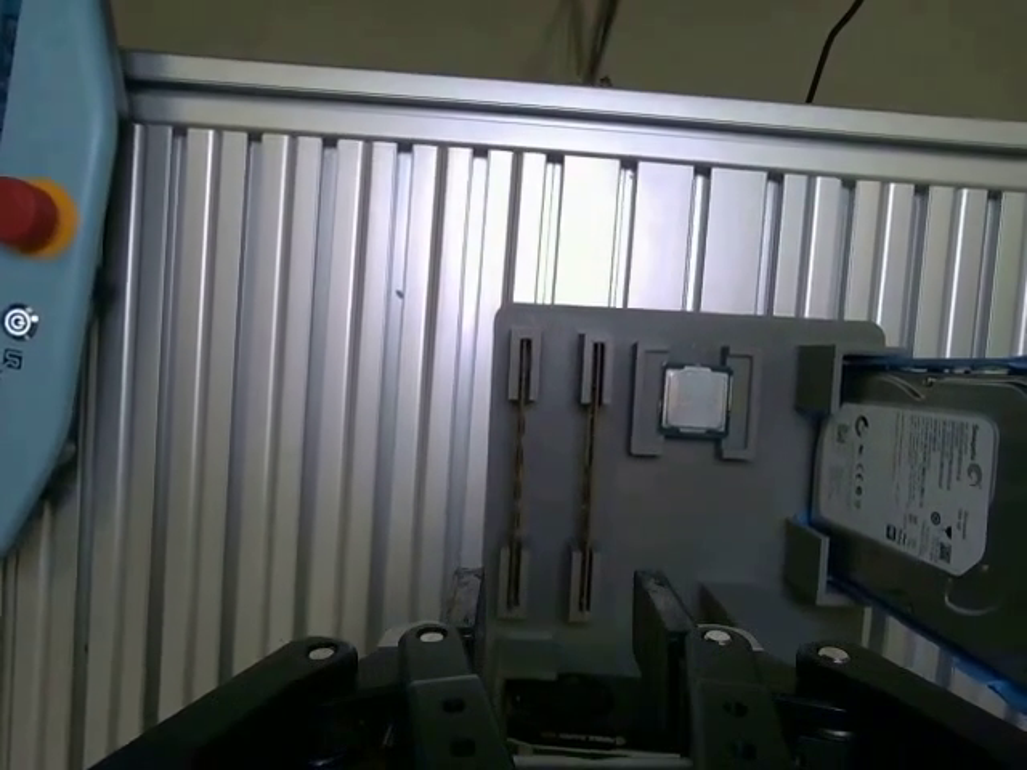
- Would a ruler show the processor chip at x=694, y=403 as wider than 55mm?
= No
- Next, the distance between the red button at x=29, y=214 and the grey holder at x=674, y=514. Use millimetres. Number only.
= 335
